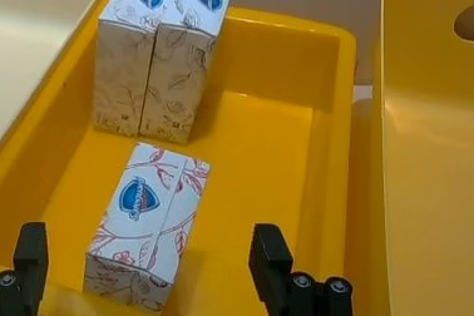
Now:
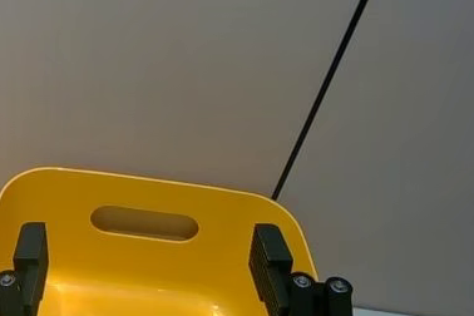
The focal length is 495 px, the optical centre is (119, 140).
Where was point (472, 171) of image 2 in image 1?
out of view
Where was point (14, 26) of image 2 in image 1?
out of view
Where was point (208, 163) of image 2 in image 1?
out of view
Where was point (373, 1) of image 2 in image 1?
out of view
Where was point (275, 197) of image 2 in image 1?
out of view
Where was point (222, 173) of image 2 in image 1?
out of view
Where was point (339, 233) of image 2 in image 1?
out of view
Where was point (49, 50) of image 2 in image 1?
out of view
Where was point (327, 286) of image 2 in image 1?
on the gripper
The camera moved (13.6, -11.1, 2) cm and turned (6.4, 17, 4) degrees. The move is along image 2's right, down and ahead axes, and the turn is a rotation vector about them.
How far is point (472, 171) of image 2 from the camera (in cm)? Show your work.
Same point in image 1: out of view, so can't triangulate
Depth ≈ 31.7 cm
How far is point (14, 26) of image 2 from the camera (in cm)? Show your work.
Same point in image 1: out of view, so can't triangulate
Depth ≈ 28.2 cm
